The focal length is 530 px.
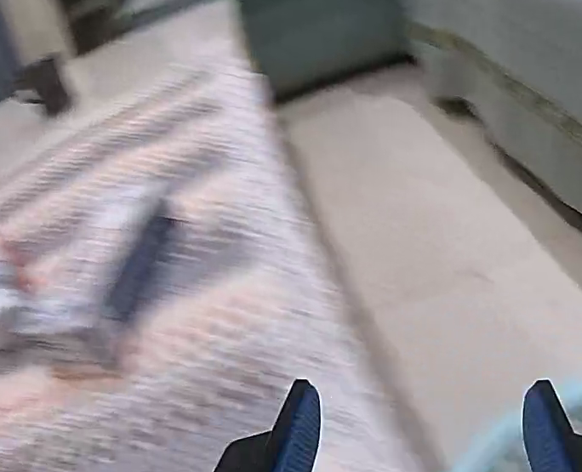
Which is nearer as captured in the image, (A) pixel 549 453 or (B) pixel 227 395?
(A) pixel 549 453

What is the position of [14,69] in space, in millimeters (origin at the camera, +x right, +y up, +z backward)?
(-1377, 789, -2187)

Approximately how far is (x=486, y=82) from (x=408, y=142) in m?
0.263

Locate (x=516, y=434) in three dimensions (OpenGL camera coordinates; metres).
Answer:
(0.151, -0.138, -0.319)

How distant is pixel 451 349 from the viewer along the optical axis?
2.263 feet

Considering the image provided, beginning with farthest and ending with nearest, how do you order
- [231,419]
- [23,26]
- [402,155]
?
[23,26] > [402,155] > [231,419]

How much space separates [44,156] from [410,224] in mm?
620

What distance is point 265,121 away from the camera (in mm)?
481

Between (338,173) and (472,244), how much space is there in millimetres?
393

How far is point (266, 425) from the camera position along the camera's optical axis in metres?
0.217

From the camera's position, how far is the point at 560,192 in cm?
76.5

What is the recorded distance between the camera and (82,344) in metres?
0.260

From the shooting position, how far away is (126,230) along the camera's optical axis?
1.026 feet

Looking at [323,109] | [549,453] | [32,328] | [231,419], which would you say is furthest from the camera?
[323,109]

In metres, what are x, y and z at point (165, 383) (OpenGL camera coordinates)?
(-0.067, -0.072, -0.257)

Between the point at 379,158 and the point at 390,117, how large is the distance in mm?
187

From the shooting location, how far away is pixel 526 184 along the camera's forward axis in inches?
35.29

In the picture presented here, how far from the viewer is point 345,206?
3.395 ft

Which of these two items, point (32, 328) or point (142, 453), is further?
point (32, 328)

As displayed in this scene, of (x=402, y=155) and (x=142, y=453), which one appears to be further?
(x=402, y=155)

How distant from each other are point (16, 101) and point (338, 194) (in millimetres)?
822

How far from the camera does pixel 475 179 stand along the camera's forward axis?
959 millimetres

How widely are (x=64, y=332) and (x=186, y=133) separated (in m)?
0.285
